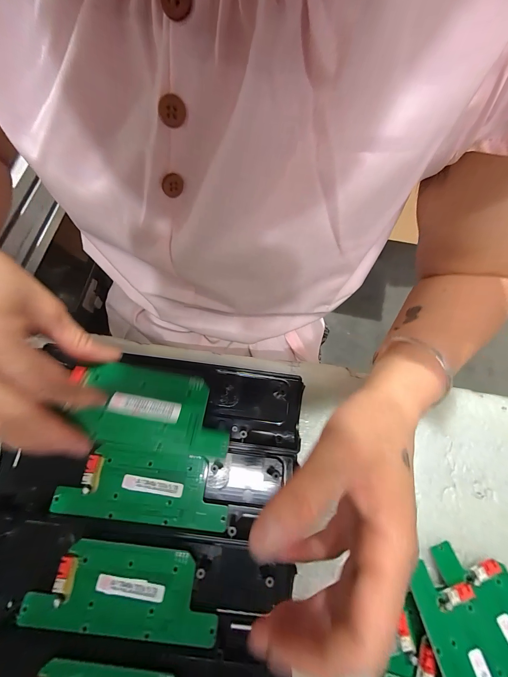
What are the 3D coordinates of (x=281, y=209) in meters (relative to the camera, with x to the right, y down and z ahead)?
(0.014, -0.065, 0.135)

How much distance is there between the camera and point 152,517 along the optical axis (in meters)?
0.214

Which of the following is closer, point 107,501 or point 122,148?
point 122,148

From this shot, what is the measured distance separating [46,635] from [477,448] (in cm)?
37.5

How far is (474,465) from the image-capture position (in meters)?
0.247

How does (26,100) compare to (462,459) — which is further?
(462,459)

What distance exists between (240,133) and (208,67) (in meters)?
0.025

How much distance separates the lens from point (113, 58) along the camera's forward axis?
11.3cm

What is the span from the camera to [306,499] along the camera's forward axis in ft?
0.376

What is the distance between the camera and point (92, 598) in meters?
0.195

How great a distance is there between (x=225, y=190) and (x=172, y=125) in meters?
0.034

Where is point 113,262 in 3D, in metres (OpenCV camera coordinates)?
(-0.117, -0.064, 0.224)

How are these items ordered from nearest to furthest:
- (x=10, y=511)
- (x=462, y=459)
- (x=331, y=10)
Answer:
(x=331, y=10)
(x=10, y=511)
(x=462, y=459)

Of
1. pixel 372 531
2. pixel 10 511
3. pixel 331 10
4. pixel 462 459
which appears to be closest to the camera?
pixel 331 10

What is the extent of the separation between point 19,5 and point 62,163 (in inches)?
2.15

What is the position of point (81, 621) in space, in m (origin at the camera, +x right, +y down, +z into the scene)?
(-0.123, 0.201, 0.191)

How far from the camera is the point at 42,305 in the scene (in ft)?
0.577

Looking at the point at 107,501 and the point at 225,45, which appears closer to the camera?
the point at 225,45

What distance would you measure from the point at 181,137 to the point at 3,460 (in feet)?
0.925

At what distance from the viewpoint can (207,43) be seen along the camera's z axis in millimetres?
105

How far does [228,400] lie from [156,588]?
14.7cm

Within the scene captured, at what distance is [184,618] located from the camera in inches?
7.64

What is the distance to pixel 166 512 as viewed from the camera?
215 mm
